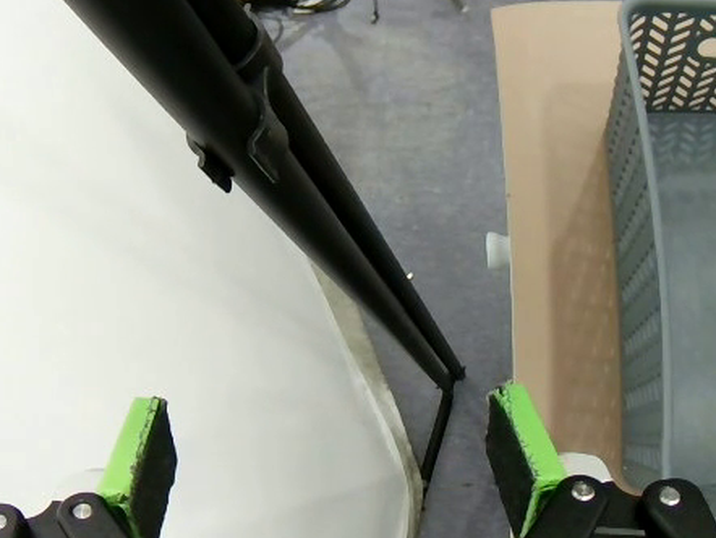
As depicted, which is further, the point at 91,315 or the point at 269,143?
the point at 91,315

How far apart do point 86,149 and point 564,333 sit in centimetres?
48.4

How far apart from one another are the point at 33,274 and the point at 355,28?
55.74 inches

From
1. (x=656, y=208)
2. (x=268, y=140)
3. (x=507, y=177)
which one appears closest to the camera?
(x=268, y=140)

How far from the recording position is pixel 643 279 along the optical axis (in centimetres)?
29.7

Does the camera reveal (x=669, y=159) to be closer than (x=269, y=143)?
No

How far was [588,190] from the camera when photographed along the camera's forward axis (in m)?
0.404

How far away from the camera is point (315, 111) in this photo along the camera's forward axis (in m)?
1.533

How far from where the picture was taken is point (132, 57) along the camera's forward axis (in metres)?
0.146

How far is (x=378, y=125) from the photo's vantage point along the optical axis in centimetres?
147.6

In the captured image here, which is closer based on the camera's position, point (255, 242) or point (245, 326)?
point (245, 326)

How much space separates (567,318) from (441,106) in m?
1.162

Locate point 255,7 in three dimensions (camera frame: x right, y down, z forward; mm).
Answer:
(-321, -805, 1678)

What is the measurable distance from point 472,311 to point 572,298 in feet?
2.985

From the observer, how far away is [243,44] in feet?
0.644

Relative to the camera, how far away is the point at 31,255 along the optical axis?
1.257 ft

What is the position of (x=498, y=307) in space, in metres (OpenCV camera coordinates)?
(0.309, 0.086, 1.276)

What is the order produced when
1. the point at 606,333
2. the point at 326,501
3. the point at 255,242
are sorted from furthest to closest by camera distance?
the point at 255,242 > the point at 326,501 > the point at 606,333

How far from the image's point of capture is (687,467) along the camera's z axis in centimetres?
33.5

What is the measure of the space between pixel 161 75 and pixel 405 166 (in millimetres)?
1297

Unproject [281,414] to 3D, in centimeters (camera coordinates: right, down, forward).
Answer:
(-9.7, 18.3, 72.4)

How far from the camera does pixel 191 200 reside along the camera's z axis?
80.2 cm

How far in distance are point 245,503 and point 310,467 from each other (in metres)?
0.209
